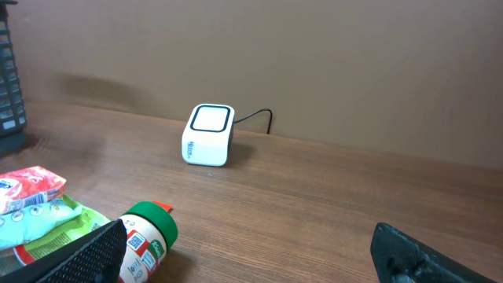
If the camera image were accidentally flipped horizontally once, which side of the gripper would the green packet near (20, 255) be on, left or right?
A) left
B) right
B) right
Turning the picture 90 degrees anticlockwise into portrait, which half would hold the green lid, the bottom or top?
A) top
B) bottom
B) bottom
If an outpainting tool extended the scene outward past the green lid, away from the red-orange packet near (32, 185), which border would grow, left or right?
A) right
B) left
A) right
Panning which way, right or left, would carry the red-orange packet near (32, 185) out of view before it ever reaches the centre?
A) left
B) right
B) right
